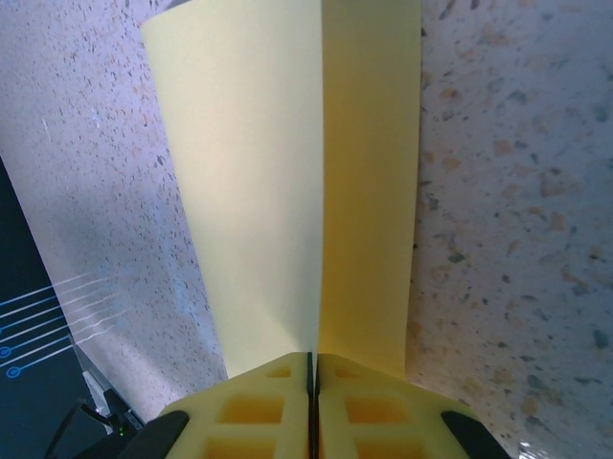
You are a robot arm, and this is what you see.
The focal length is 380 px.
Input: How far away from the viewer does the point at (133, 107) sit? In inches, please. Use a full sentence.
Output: The picture puts the point at (133, 107) at a depth of 6.3 inches.
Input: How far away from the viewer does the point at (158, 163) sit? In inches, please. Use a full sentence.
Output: The picture puts the point at (158, 163) at a depth of 6.3 inches.
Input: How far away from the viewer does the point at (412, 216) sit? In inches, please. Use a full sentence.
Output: The picture puts the point at (412, 216) at a depth of 3.1 inches.
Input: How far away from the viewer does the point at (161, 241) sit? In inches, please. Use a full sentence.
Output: The picture puts the point at (161, 241) at a depth of 7.4 inches.
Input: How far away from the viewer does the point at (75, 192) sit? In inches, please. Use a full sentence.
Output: The picture puts the point at (75, 192) at a depth of 11.2 inches.
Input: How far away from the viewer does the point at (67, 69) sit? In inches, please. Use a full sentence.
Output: The picture puts the point at (67, 69) at a depth of 8.1 inches.
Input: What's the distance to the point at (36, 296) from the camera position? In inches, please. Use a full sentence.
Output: The camera depth at the point at (36, 296) is 23.1 inches.
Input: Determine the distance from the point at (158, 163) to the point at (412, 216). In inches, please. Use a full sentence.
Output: The segment joining the point at (158, 163) and the point at (412, 216) has a length of 4.8 inches.
